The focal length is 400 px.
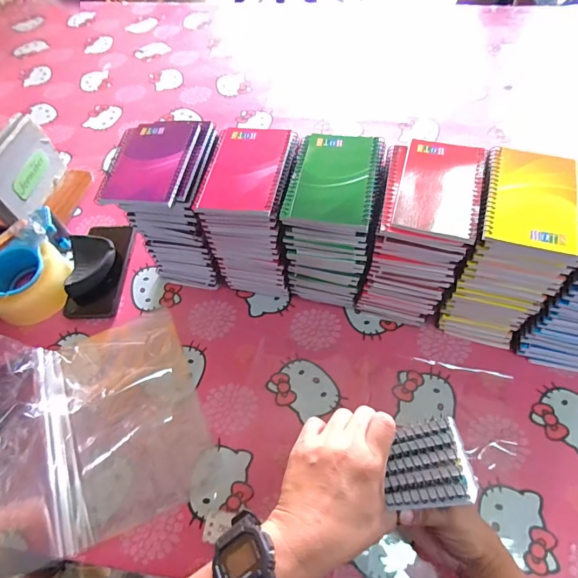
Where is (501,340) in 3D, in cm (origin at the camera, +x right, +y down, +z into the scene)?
(27.3, 6.6, 50.5)

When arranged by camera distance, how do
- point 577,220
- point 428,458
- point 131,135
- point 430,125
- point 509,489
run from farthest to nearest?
point 430,125 → point 131,135 → point 509,489 → point 577,220 → point 428,458

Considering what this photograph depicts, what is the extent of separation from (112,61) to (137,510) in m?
0.96

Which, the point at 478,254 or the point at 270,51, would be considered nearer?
the point at 478,254

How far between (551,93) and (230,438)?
0.84 m

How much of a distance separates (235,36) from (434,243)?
86.6cm

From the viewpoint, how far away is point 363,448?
0.29 meters

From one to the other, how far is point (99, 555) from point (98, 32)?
1134mm

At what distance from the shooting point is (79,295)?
0.59 m

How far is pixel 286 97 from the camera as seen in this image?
2.723 feet

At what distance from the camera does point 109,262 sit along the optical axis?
59.8 cm

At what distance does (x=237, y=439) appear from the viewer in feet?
1.57

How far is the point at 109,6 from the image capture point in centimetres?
108.2

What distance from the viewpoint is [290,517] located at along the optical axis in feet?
0.91

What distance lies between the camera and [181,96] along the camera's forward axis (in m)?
0.85

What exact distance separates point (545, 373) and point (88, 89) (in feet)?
3.35

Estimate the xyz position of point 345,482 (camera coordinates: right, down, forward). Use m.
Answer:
(0.040, 0.138, 0.280)

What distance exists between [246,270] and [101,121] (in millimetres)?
535

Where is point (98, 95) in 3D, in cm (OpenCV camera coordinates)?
(-41.4, -42.2, 87.7)

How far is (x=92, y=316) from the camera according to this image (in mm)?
581

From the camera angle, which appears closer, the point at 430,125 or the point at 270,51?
the point at 430,125

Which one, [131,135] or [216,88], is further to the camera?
[216,88]

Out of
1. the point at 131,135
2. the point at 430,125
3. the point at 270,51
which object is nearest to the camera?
the point at 131,135
